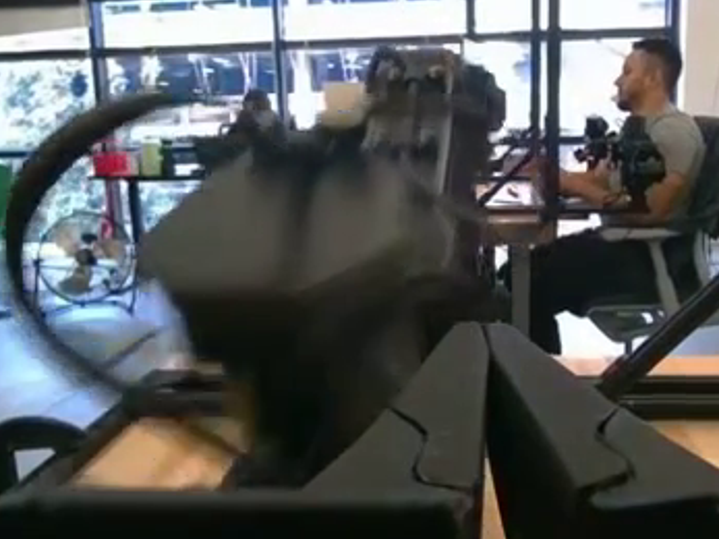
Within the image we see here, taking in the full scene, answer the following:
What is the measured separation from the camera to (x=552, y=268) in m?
2.243

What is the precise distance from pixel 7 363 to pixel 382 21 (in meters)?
2.804

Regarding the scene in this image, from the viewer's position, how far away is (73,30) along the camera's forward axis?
4.368 meters

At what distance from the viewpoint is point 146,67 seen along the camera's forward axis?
4.397 m

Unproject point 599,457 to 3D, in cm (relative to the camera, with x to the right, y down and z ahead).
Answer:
(2.3, 1.8, 6.3)

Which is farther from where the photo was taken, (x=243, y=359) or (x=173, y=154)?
(x=173, y=154)

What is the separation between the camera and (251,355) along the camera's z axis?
15.6 cm

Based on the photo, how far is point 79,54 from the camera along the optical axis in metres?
4.393

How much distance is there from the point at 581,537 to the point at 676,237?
2.243 metres

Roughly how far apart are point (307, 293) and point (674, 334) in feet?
1.975

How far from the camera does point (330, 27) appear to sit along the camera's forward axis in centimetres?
420.3

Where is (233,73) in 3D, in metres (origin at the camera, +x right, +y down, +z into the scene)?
(-0.795, -1.251, 4.320)

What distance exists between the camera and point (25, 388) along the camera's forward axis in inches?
122.06

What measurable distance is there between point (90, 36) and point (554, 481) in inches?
191.70

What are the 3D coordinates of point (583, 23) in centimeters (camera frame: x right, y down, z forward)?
(134.4, -147.5, 385.5)

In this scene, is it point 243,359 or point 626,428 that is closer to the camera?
point 626,428

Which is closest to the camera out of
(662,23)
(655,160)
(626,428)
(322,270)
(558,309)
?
(626,428)

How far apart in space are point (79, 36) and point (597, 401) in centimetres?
489.1

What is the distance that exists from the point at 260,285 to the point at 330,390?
0.110 ft

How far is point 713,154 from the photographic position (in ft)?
6.733

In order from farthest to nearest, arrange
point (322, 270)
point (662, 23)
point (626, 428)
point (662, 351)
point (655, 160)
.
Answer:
point (662, 23)
point (655, 160)
point (662, 351)
point (322, 270)
point (626, 428)

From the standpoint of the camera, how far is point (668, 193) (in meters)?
2.004

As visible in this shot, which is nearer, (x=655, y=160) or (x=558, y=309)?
(x=655, y=160)
